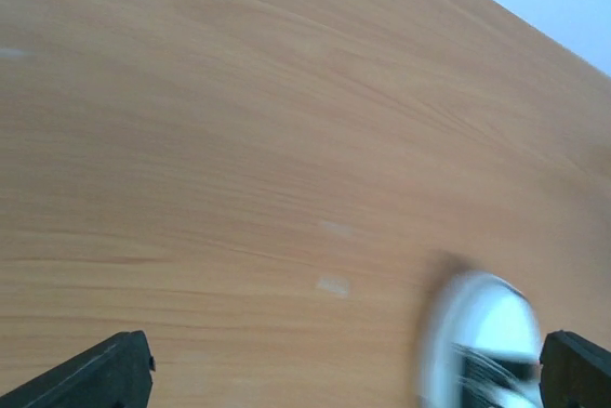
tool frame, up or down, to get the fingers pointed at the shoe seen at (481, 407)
Shift down.
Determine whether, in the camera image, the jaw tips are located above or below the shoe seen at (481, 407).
In the camera image, the jaw tips are above the shoe seen at (481, 407).
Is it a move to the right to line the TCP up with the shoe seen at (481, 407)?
yes
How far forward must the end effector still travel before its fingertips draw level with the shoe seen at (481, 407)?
11.3 centimetres along the approach axis.
